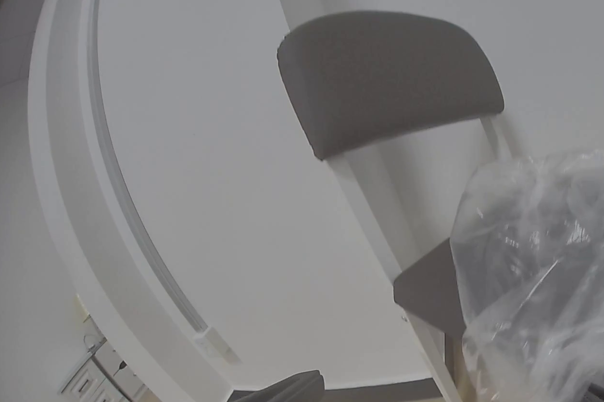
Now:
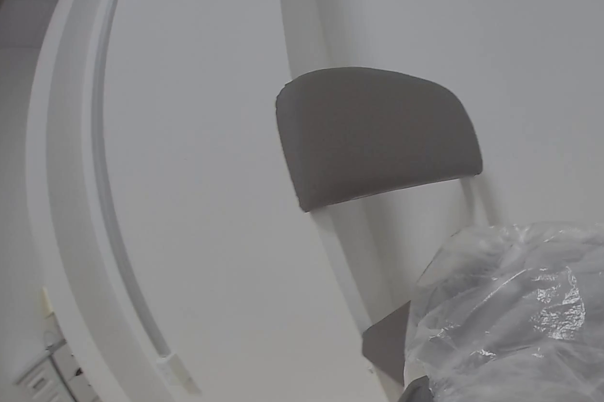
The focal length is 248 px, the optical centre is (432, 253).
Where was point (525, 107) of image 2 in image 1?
[544, 40]
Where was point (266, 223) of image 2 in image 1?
[284, 183]
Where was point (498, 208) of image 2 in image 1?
[523, 149]
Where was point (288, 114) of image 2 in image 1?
[292, 62]
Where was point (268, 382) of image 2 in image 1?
[304, 342]
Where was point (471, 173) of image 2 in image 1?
[493, 111]
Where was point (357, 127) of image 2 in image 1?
[366, 68]
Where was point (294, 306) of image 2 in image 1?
[322, 263]
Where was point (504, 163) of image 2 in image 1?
[525, 100]
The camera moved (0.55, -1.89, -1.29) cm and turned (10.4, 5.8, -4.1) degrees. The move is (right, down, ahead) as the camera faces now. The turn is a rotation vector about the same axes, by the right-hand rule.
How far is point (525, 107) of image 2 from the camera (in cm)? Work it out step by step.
Same point in image 1: (544, 40)
Lens distortion: too large to triangulate
Estimated depth ≈ 59.4 cm
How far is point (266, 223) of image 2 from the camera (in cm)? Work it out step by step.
Same point in image 1: (284, 183)
Lens distortion: too large to triangulate
Estimated depth ≈ 37.7 cm
